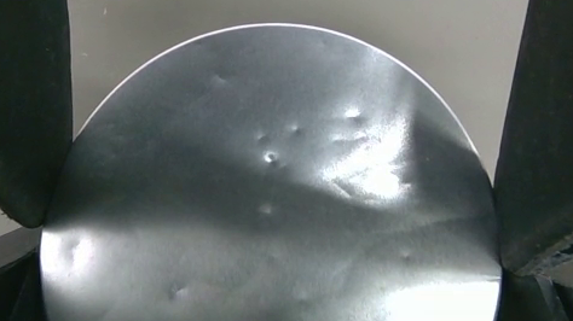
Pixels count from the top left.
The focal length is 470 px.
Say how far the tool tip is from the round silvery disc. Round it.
The round silvery disc sits 7 cm from the gripper's fingertips.
